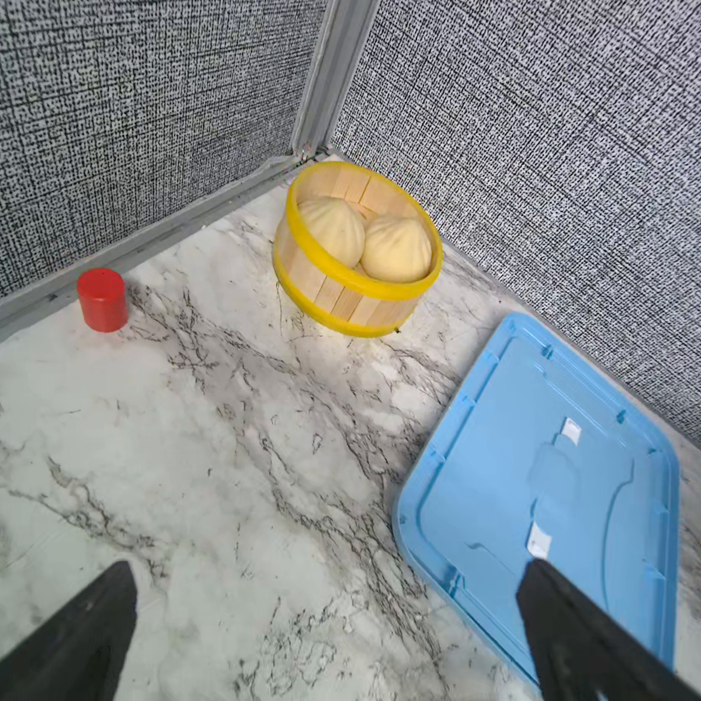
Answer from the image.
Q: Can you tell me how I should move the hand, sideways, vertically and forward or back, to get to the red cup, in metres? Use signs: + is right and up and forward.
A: -0.154, +0.007, +0.205
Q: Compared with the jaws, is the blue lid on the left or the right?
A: right
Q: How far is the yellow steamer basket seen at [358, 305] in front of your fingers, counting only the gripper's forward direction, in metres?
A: 0.272
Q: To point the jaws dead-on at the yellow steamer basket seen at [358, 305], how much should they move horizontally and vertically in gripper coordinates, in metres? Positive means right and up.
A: +0.033, -0.029
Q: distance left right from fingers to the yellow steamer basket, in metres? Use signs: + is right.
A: +0.033
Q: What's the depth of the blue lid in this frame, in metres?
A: 0.374
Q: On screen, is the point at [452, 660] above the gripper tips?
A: no
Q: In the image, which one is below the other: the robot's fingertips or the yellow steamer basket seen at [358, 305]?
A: the robot's fingertips
